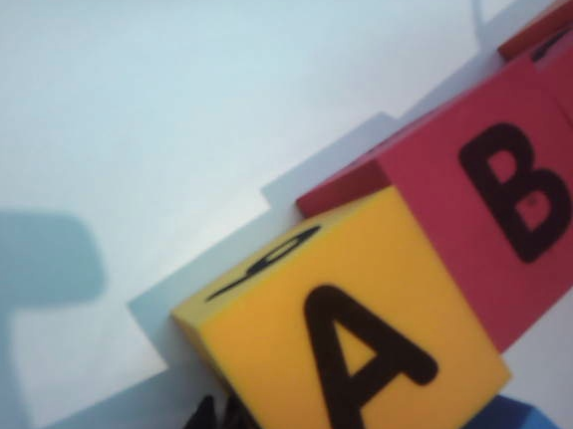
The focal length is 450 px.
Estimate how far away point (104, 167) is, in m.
0.128
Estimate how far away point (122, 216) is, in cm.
12.7
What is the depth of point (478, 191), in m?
0.096
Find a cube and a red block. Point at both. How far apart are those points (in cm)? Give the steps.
Cube: pixel (344, 334), depth ≈ 8.4 cm
Red block: pixel (480, 170), depth ≈ 9.7 cm
Offset across the image ≈ 4.5 cm
Depth offset = 9.7 - 8.4 = 1.3 cm
Distance = sqrt(offset across the image^2 + depth offset^2) = sqrt(4.5^2 + 1.3^2) = 4.7 cm
